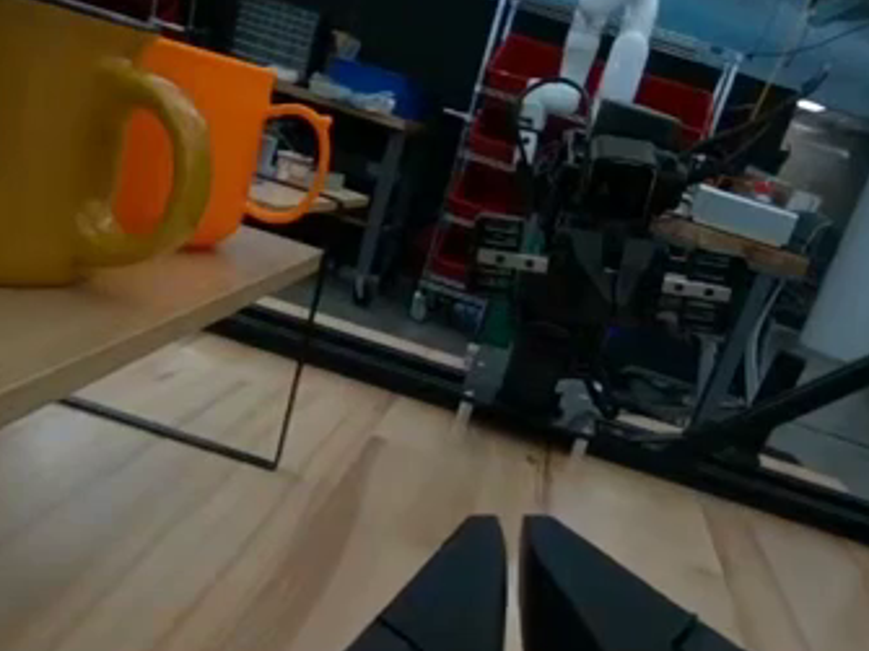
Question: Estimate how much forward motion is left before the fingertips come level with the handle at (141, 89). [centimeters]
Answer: 19.8cm.

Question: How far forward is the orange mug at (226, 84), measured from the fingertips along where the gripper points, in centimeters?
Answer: 30.9cm.

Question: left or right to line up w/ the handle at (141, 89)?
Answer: Left.

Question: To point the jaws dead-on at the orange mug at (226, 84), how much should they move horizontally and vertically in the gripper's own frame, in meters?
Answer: 0.111m to the left, then 0.068m up.

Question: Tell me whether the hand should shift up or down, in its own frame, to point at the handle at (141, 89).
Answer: Up.

